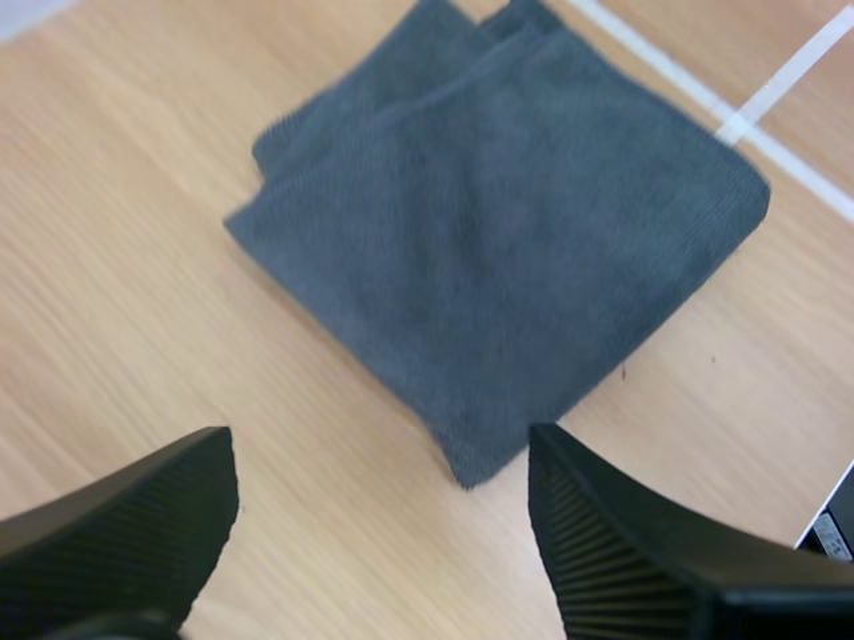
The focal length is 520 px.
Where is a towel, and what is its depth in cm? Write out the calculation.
Pixel: (507, 228)
Endpoints: (362, 62), (630, 352)
Apparent size = sqrt((630 - 362)^2 + (352 - 62)^2) = 395 px
Real size: about 18.9 cm
Distance from the camera = focal length * real size / apparent size = 520 * 18.9 / 395 = 24.9 cm
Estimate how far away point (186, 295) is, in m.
0.24
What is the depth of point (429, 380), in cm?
21.6
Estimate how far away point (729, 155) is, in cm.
25.1
